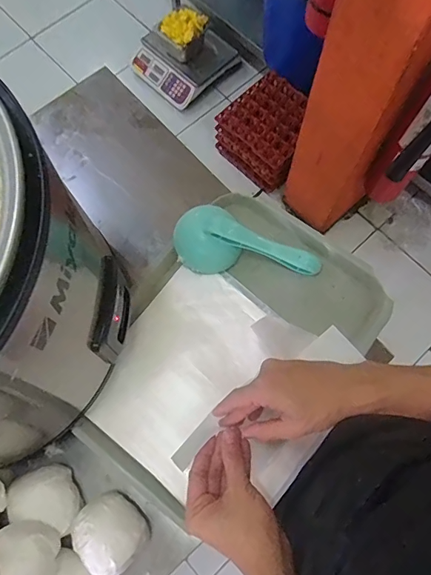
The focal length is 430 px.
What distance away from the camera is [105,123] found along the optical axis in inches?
28.00

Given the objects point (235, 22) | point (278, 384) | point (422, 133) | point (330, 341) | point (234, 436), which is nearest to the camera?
point (278, 384)

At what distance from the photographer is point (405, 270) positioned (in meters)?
1.552

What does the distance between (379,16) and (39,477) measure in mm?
942

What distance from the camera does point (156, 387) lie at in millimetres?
569

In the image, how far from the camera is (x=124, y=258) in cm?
62.8

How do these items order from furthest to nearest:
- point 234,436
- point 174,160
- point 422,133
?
point 422,133 > point 174,160 > point 234,436

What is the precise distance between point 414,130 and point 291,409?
87.3cm

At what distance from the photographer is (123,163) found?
2.259ft

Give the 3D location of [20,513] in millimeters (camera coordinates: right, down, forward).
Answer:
(-220, 255, 489)

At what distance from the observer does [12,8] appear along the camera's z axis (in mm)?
1995

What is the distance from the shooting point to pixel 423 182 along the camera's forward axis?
4.702ft

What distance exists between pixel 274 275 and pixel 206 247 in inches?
4.24

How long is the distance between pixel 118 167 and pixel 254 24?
144.4 cm

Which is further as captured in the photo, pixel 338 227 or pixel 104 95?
pixel 338 227

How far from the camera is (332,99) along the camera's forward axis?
1075mm

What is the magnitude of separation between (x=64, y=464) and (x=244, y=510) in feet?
0.840

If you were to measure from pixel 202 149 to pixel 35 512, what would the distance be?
148.2 cm

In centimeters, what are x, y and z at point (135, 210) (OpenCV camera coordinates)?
(-12.2, -11.7, 66.4)

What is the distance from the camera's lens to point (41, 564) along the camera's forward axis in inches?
18.43

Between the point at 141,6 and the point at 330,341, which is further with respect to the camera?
the point at 141,6

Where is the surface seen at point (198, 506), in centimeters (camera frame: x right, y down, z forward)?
(-1.7, 22.0, 43.5)

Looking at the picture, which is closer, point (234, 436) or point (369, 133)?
point (234, 436)
